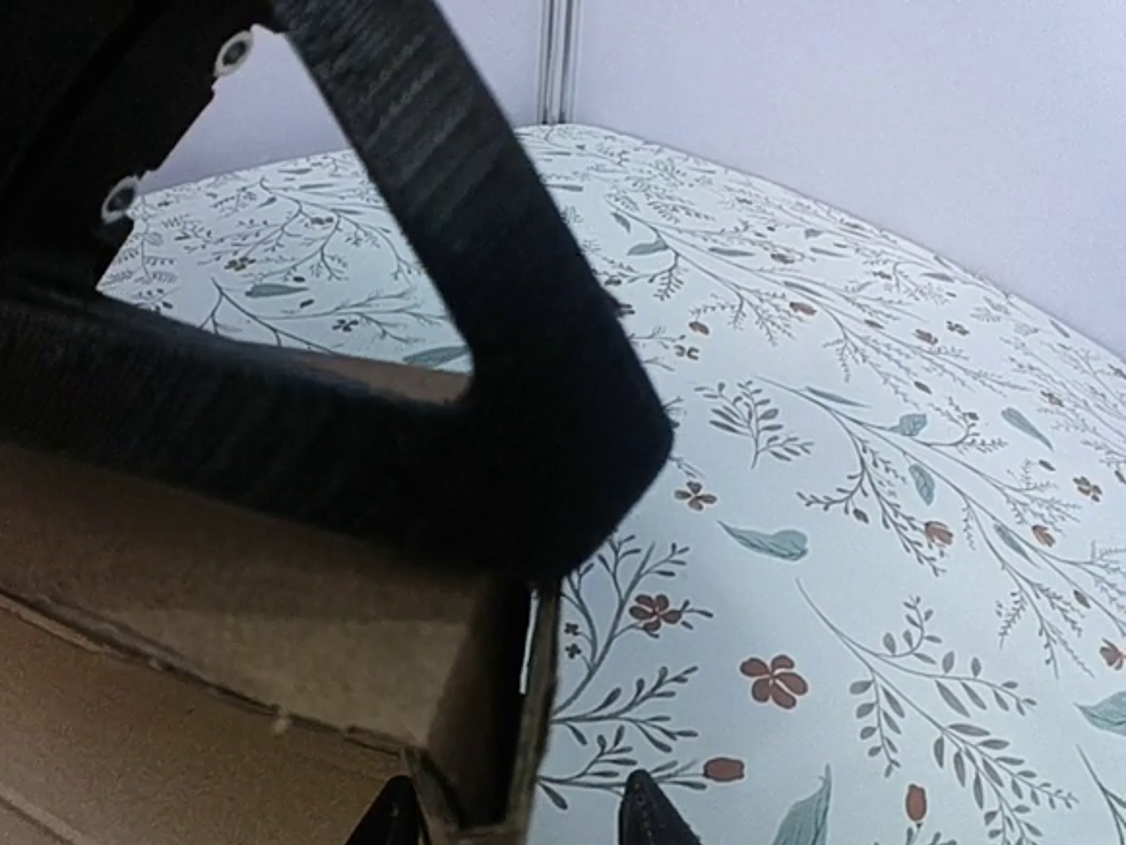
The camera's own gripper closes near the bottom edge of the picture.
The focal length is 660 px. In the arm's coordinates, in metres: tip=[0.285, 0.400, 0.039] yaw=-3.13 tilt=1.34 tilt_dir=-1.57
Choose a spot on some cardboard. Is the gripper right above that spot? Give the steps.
Cardboard: at (159, 692)
Spot straight below the gripper: (516, 801)
Error right in the image ≈ -0.085 m
Error up in the image ≈ 0.035 m
Image right, in the arm's axes = (cos(yaw), sin(yaw)) = (cos(-3.13), sin(-3.13)) = (-1.000, -0.012)
Image up, in the arm's axes = (-sin(yaw), cos(yaw)) = (0.012, -1.000)
Move = error right × image right + error up × image up = -0.085 × (-1.000, -0.012) + 0.035 × (0.012, -1.000) = (0.085, -0.034) m
Goal = tip + move = (0.285, 0.400) + (0.085, -0.034) = (0.370, 0.366) m
Distance to move = √(0.085² + (-0.034)²) = 0.092 m
Lined up (within 0.02 m)? 0.092 ≥ 0.02, so no
